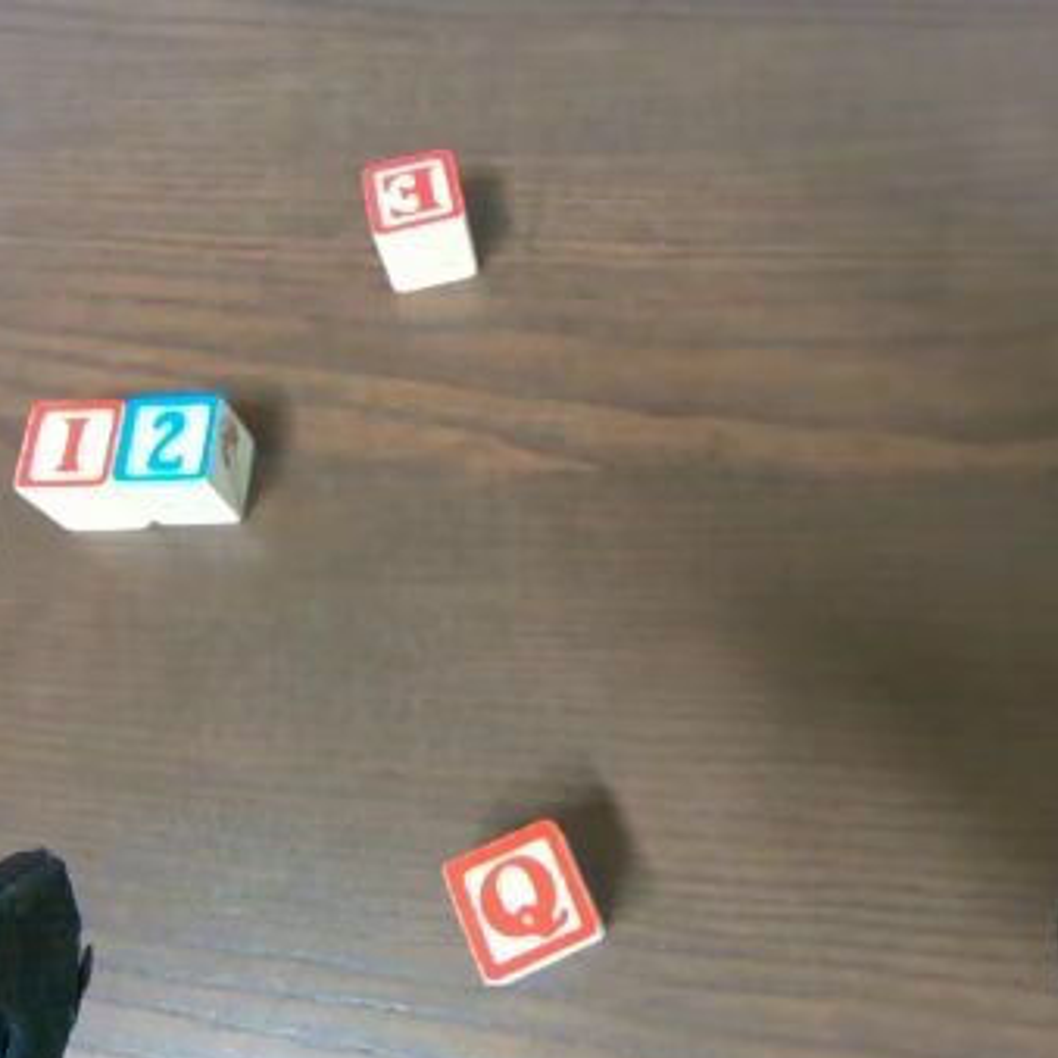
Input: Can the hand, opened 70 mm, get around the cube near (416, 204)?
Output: Yes
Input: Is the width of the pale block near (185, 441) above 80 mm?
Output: No
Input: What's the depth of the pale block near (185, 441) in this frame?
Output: Around 298 mm
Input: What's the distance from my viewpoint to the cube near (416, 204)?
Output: Around 325 mm
